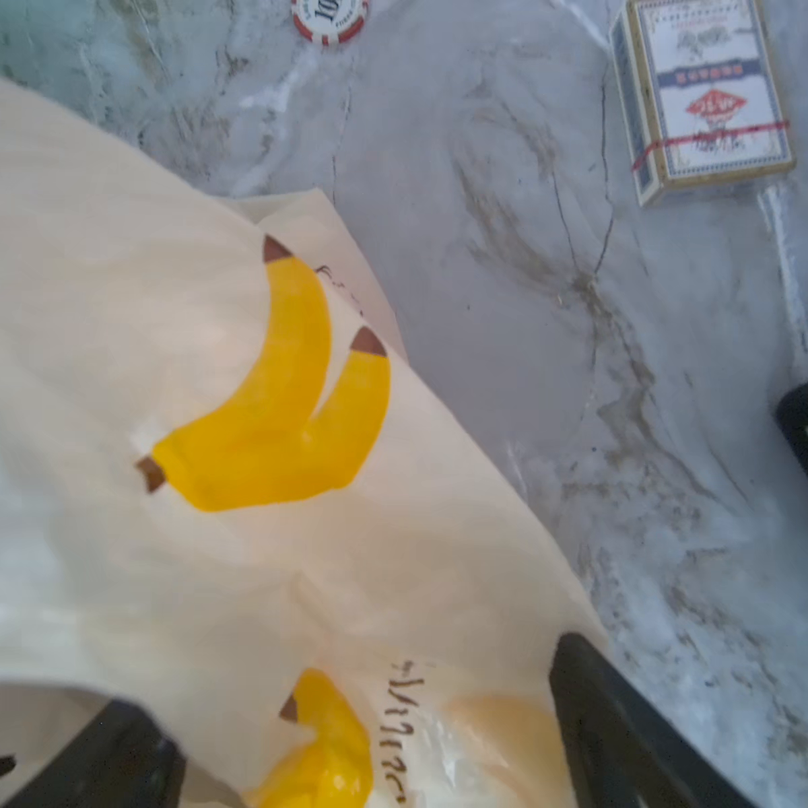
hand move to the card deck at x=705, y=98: 144 mm to the right, 111 mm up, 175 mm forward.
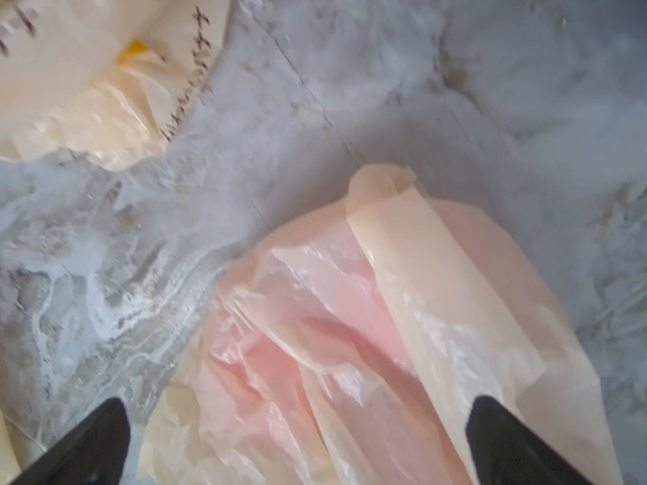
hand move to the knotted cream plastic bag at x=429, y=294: 49 mm to the right, 1 mm up, 48 mm forward.
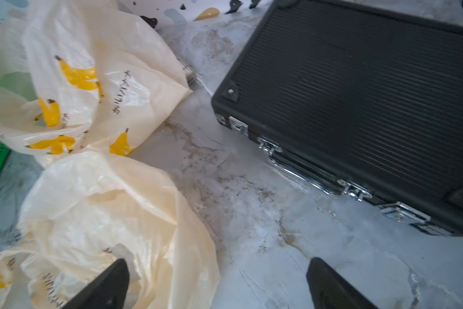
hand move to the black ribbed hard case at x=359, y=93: 155 mm to the right, 61 mm up, 156 mm forward.
